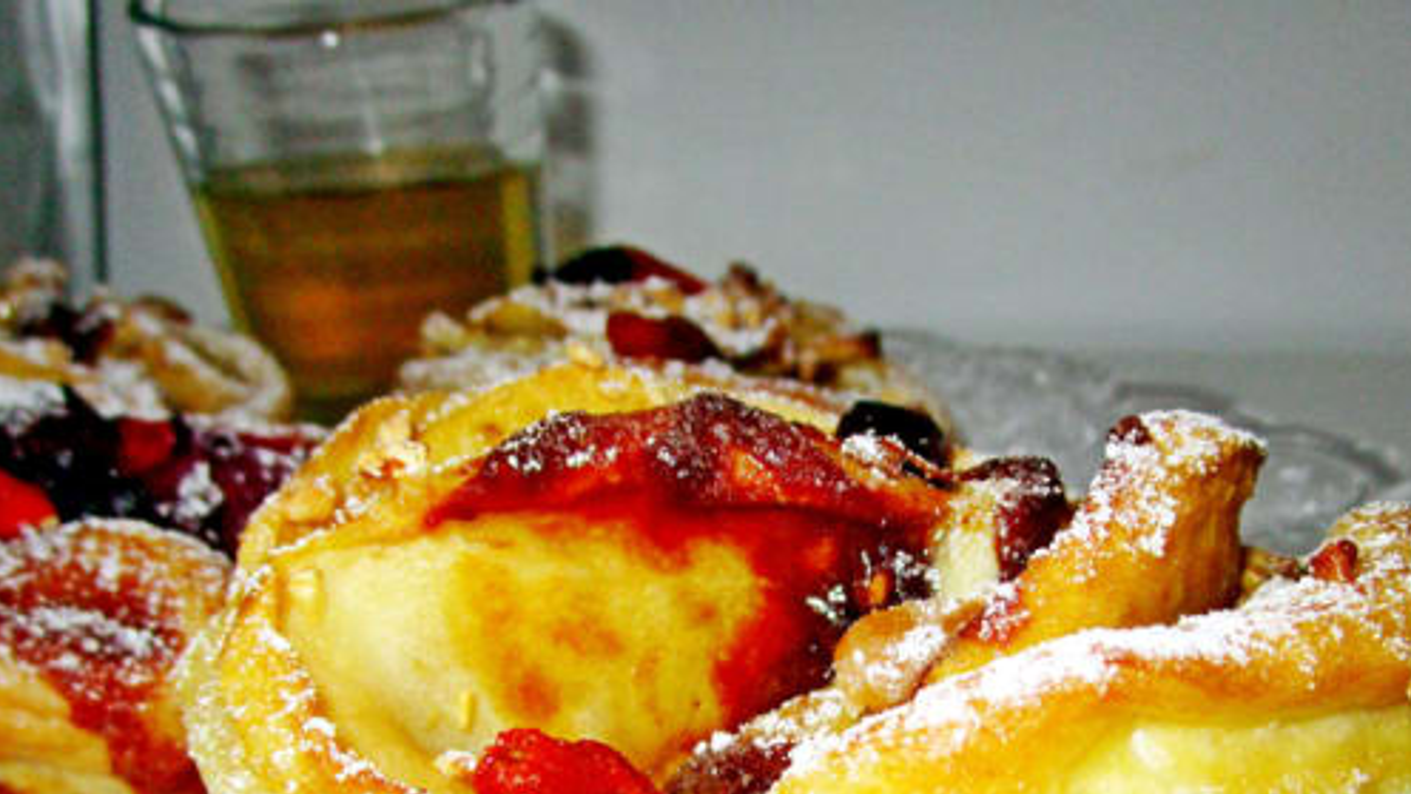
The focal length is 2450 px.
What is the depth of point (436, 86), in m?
0.35
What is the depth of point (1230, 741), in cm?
16.8
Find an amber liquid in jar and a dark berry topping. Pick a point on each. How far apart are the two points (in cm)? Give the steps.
Amber liquid in jar: pixel (362, 257), depth ~ 34.6 cm
Dark berry topping: pixel (89, 482), depth ~ 25.0 cm
Difference in the image plane ~ 4.2 cm
Depth difference = 34.6 - 25.0 = 9.6 cm
Straight-line distance = sqrt(difference in the image plane**2 + depth difference**2) = sqrt(4.2**2 + 9.6**2) = 10.5 cm
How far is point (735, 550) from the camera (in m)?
0.18
